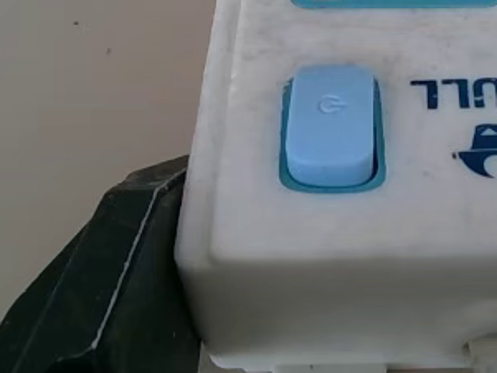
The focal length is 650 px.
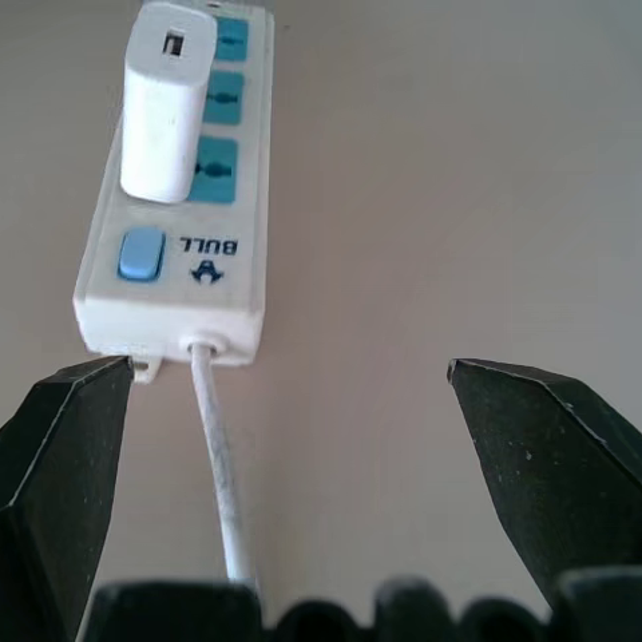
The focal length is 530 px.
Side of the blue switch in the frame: left.
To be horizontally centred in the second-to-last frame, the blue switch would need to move left.
